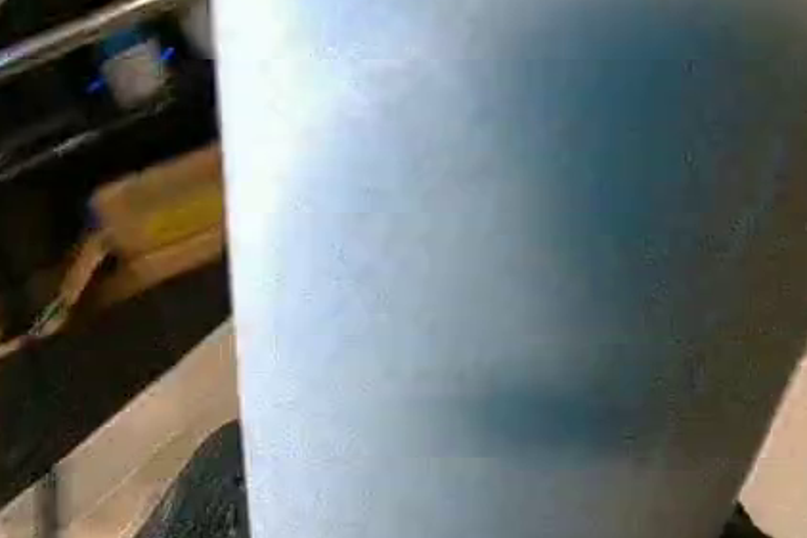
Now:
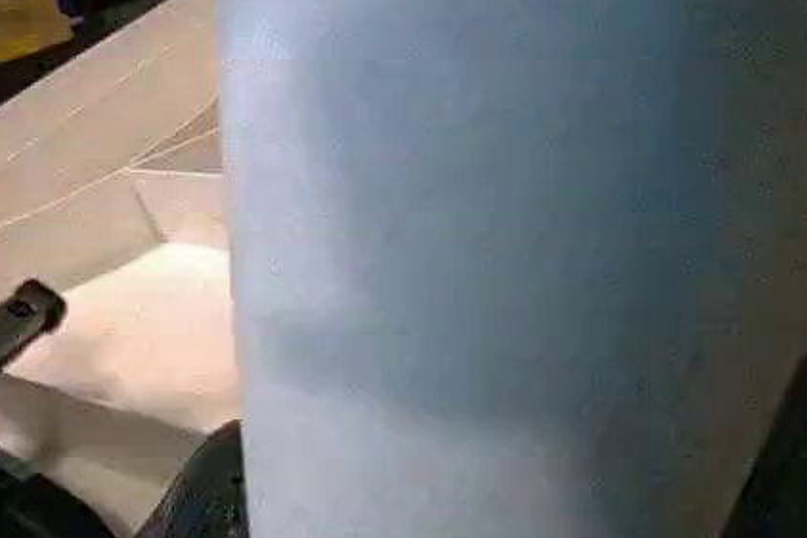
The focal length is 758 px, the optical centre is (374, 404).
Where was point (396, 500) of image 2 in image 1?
moved
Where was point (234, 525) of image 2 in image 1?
on the gripper
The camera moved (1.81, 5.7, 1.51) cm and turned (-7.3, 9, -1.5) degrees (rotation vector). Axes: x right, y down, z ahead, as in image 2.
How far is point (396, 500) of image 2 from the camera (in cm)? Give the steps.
Same point in image 1: it moved, so can't triangulate
Depth by eye: about 5.3 cm
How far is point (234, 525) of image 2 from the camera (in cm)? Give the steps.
Same point in image 1: it moves with the camera, so can't triangulate
Depth by eye: about 7.4 cm
